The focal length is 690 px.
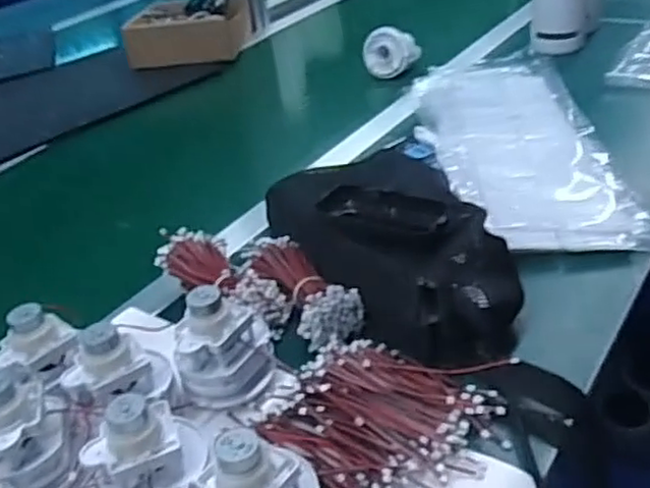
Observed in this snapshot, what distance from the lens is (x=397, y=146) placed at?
833mm

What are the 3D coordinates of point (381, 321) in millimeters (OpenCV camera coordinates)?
(45, 61, 547)

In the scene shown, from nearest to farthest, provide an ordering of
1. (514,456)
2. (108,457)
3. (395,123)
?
(108,457) → (514,456) → (395,123)

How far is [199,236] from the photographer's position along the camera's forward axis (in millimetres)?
637

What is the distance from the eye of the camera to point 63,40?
158.1cm

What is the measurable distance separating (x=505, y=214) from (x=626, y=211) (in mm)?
108

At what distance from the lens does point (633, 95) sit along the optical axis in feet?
2.994

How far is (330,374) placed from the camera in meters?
0.497

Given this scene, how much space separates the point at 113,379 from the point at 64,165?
722 mm

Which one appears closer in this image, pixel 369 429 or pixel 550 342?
pixel 369 429

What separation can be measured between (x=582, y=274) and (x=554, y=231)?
45 mm

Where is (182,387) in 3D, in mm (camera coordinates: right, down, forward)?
(-104, 105, 503)

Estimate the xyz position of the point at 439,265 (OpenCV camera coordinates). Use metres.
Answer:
(0.087, 0.016, 0.522)

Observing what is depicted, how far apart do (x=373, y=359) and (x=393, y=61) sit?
65.1 centimetres

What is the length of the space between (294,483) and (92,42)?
4.617ft

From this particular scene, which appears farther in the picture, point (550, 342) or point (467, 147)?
point (467, 147)

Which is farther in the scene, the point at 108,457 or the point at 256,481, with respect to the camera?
the point at 108,457

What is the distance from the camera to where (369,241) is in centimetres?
53.3

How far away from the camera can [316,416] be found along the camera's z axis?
474 mm

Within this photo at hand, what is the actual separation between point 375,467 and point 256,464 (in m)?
0.100

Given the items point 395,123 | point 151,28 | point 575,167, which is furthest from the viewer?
point 151,28

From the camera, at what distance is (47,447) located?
17.70 inches

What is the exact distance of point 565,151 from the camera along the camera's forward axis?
74.2 centimetres
